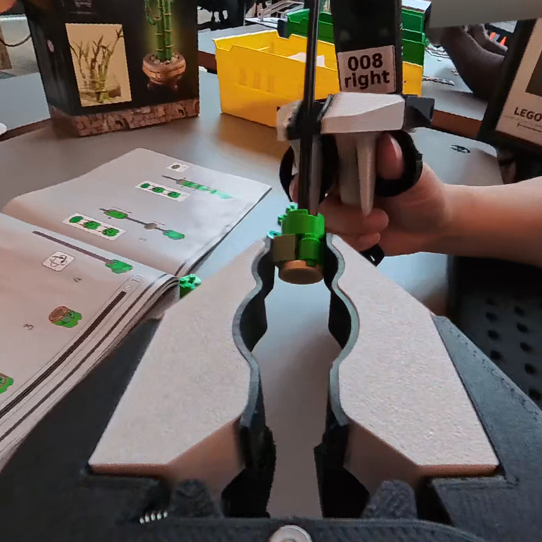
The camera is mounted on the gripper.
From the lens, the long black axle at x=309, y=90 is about 15.7 centimeters away.
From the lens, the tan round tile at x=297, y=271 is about 13.2 centimeters away.
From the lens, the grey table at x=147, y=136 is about 53.1 centimeters away.
